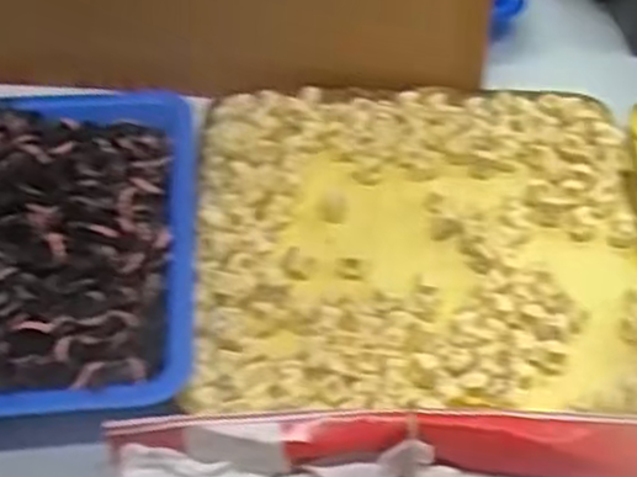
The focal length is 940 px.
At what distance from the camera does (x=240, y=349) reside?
0.435 meters

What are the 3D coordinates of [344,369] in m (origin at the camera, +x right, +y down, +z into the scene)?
(0.012, 0.059, 0.418)

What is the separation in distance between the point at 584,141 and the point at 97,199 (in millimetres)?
270

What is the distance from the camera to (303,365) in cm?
42.7

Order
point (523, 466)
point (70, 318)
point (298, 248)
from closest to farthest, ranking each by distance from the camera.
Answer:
point (523, 466)
point (70, 318)
point (298, 248)

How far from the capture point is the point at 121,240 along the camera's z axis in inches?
17.76

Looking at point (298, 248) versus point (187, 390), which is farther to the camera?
point (298, 248)

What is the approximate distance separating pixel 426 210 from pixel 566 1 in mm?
257

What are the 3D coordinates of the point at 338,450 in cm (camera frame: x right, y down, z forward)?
(0.8, 8.7, 38.2)

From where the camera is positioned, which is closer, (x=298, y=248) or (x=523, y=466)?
(x=523, y=466)

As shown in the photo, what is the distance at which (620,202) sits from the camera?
1.649 feet

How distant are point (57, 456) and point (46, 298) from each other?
0.242 feet

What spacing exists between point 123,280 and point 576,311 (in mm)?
217

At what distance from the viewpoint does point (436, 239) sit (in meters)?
0.493

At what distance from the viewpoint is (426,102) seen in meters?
0.555

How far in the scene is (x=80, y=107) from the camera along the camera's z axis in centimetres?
54.1

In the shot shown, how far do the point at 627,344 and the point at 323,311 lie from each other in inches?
5.83

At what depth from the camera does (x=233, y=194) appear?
0.491 metres

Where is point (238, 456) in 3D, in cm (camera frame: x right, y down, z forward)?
(-3.3, 9.0, 38.6)

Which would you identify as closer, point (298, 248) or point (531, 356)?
point (531, 356)

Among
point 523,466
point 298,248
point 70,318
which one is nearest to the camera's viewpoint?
point 523,466

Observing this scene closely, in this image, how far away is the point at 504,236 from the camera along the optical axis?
1.593ft

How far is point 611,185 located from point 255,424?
24.7 cm
